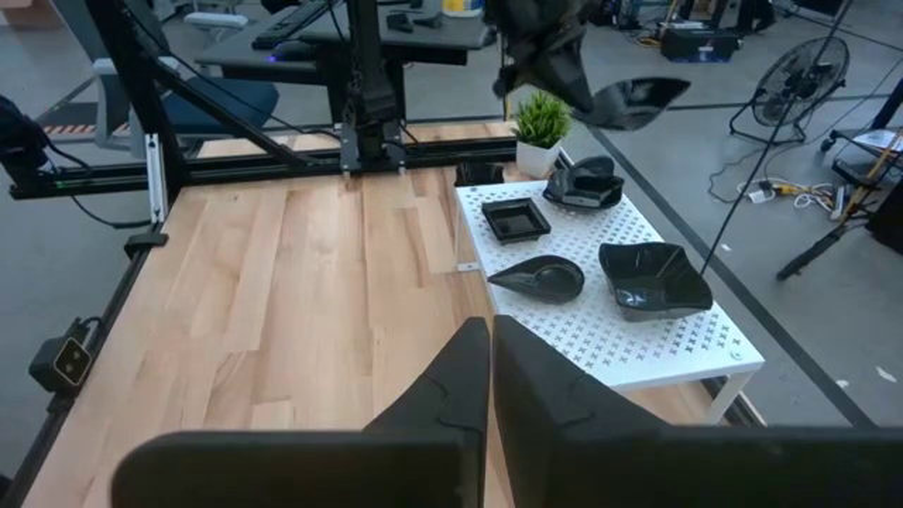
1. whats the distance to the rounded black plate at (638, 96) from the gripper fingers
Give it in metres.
around 0.442 m
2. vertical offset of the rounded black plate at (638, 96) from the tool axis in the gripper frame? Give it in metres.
0.046 m up
